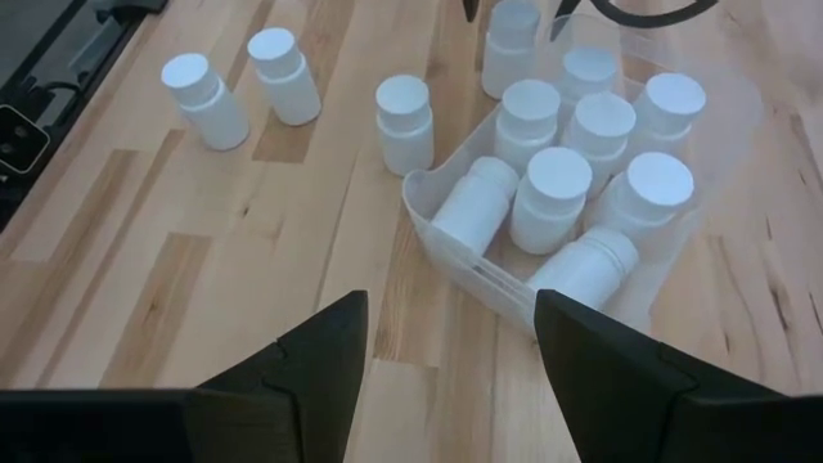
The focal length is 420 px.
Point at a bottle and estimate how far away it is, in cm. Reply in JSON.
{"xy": [207, 103], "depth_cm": 31.5}
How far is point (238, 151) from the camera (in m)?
0.356
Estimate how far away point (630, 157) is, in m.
0.287
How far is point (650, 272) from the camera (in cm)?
28.0
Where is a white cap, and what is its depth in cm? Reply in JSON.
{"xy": [189, 77], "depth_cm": 30.0}
